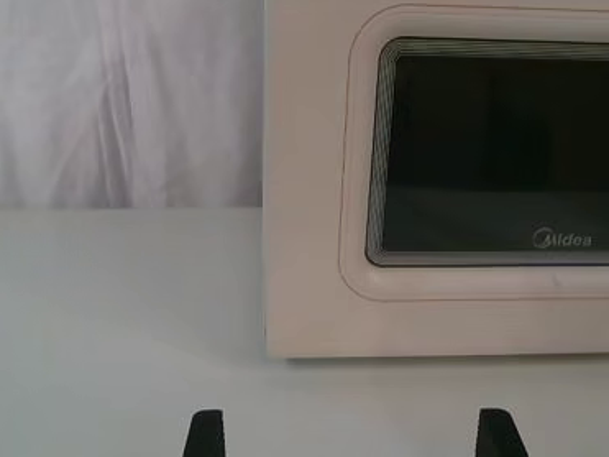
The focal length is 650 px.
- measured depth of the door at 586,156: 0.35 m.
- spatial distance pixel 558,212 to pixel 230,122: 0.39 m.
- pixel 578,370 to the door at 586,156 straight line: 0.14 m.
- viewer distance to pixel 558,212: 0.36 m.
